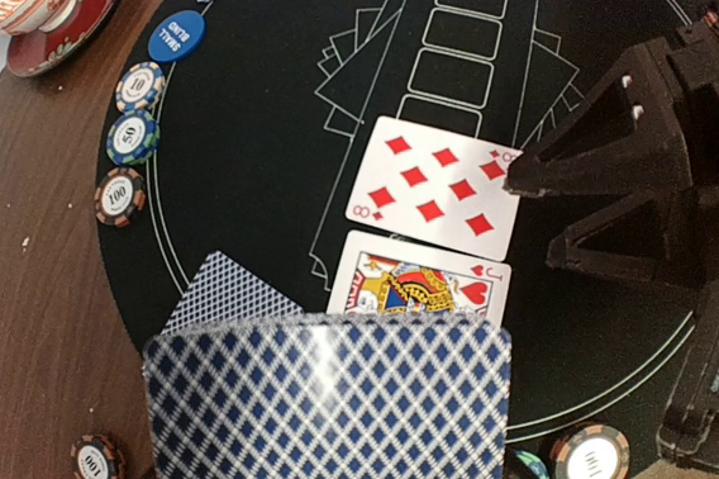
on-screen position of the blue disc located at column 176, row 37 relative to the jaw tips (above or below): Above.
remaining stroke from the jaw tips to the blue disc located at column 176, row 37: 24.8 centimetres.
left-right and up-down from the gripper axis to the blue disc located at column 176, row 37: 12.2 centimetres left, then 9.4 centimetres up.
